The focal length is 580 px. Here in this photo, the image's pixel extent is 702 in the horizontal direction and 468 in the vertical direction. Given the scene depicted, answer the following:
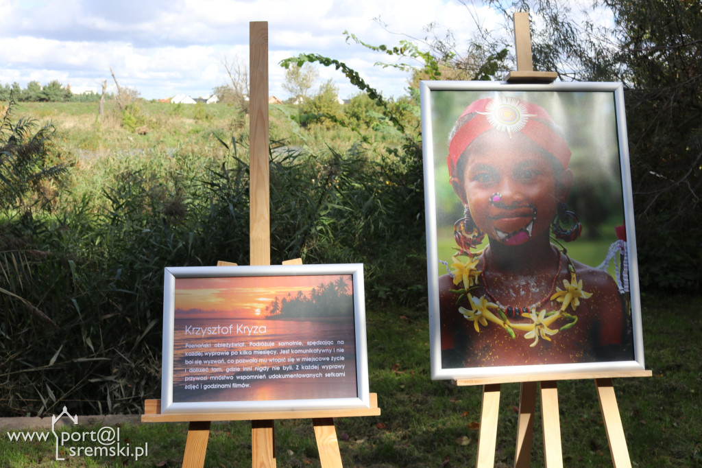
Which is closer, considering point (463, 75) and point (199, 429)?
point (199, 429)

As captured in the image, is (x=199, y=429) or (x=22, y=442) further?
(x=22, y=442)

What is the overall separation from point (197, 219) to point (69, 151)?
5518mm

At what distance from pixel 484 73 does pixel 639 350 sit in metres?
4.66

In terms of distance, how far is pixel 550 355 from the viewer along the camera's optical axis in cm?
233

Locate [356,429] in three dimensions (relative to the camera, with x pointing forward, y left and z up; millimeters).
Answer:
(3480, -35, -1166)

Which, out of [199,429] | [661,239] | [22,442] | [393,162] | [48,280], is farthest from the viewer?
[393,162]

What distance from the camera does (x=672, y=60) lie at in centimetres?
464

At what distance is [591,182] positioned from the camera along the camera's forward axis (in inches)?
94.7

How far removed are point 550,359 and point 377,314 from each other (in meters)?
3.08

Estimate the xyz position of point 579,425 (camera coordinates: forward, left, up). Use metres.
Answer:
(3.41, -1.34, -1.12)

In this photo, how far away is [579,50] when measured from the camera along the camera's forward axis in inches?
191

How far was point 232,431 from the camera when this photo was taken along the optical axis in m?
3.39

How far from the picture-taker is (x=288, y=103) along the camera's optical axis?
45.1 ft

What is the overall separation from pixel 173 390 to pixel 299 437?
4.50 ft

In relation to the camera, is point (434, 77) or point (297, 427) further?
point (434, 77)

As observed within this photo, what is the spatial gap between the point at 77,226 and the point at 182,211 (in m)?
1.04

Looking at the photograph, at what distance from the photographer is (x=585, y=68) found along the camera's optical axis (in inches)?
190

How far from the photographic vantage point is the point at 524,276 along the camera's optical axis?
2.35 m

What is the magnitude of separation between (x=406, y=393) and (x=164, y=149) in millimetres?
7347

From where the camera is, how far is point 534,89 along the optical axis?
2426mm

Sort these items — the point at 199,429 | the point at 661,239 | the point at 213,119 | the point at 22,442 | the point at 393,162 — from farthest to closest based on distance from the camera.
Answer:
the point at 213,119
the point at 393,162
the point at 661,239
the point at 22,442
the point at 199,429

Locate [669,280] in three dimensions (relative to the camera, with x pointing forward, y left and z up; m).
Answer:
(5.68, -3.11, -0.45)
